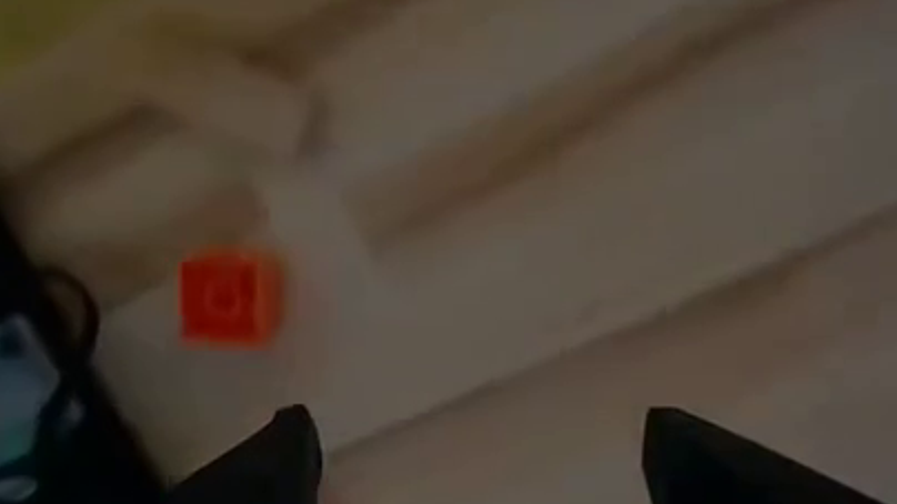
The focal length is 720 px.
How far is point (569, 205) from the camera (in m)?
0.260
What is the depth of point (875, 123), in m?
0.239
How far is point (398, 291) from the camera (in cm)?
27.7
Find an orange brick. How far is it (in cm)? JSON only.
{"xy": [229, 300], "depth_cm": 26.7}
